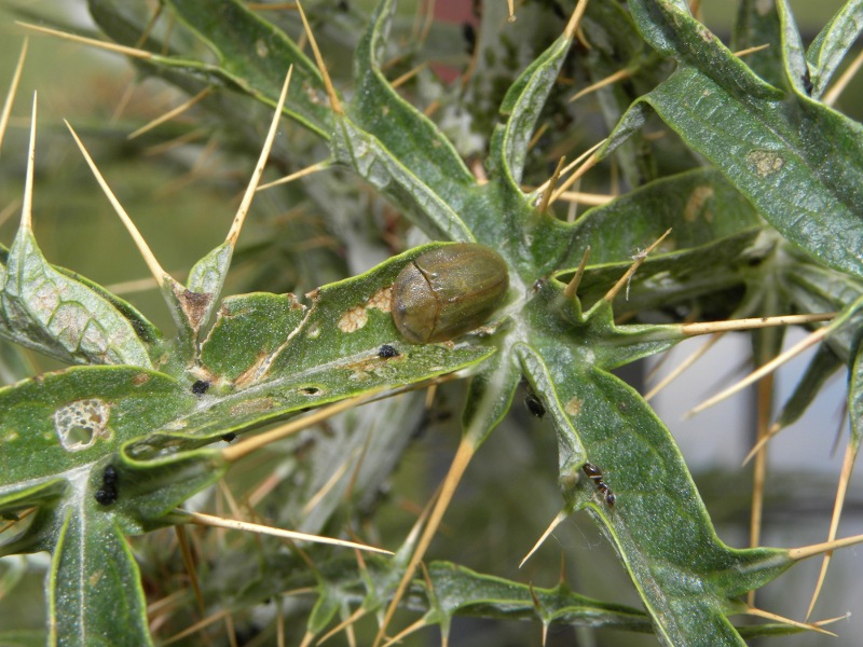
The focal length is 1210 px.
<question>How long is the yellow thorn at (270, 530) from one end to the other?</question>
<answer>0.014 m.</answer>
